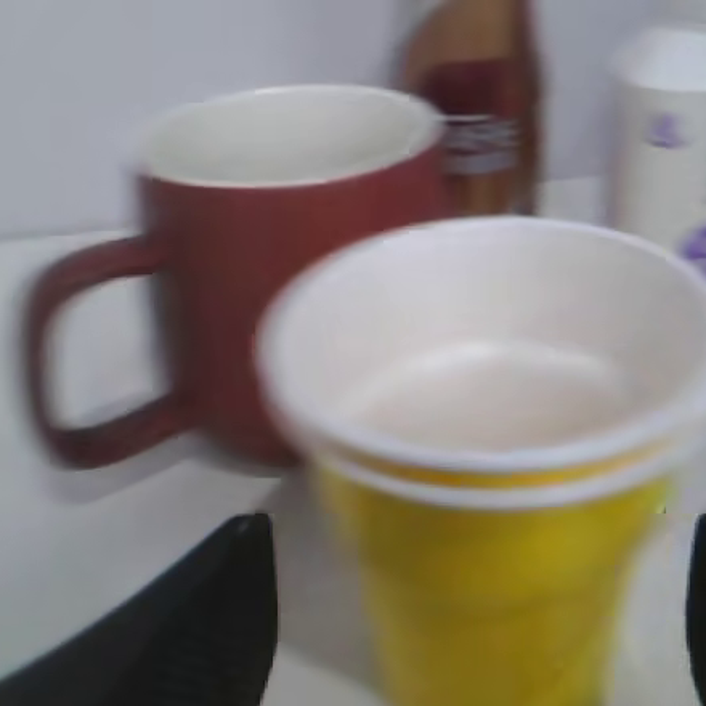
sideways offset the cup @ (493, 483) vs gripper
(Unit: mm) A rough figure will do. Positive means left. -> -2
Find the distance between the cup @ (493, 483) and the camera. (Unit: mm) A rough figure will do. -> 101
In its own camera frame, must the tool tip rise or drop to point straight at the cup @ (493, 483)? -> up
